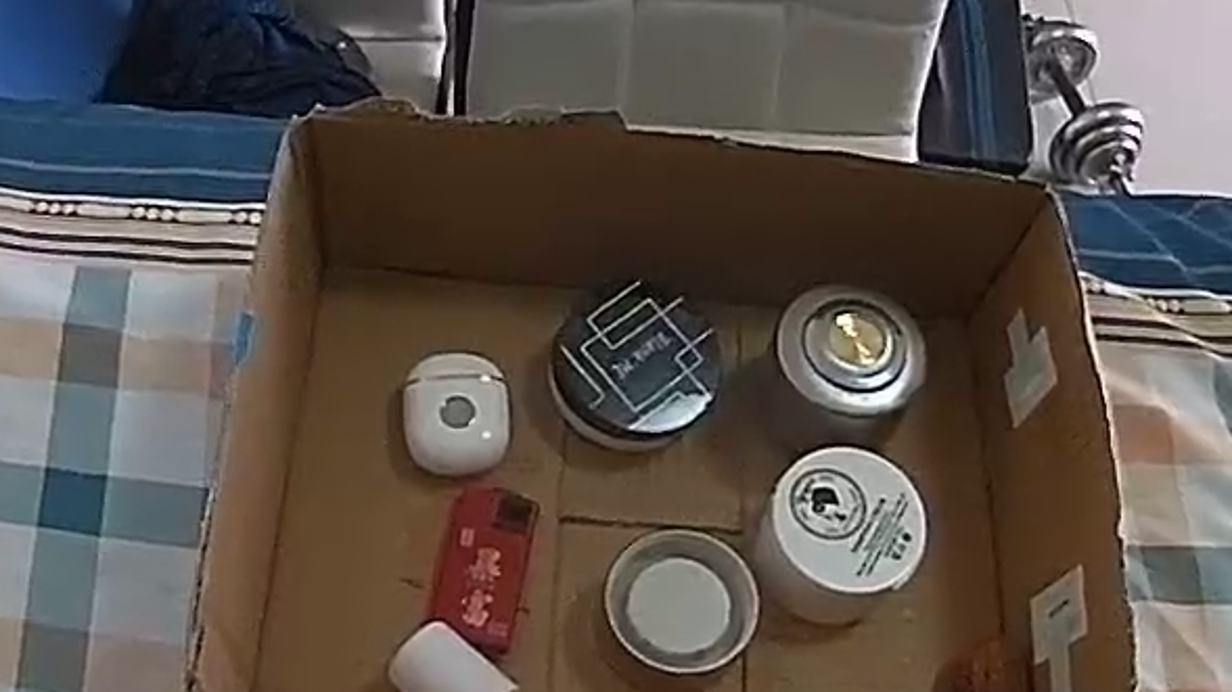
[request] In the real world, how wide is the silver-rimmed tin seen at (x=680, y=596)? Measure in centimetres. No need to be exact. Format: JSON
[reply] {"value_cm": 6}
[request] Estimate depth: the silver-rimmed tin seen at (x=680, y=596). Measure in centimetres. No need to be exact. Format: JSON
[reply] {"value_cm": 52}
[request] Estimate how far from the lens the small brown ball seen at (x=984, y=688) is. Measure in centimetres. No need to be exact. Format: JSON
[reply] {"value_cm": 51}
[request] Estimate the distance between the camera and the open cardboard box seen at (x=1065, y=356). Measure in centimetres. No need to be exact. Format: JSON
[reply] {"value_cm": 51}
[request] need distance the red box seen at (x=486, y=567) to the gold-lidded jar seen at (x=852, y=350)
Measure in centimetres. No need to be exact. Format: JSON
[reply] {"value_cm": 18}
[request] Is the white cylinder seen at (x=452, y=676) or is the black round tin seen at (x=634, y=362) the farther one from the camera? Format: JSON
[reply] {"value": "black round tin"}
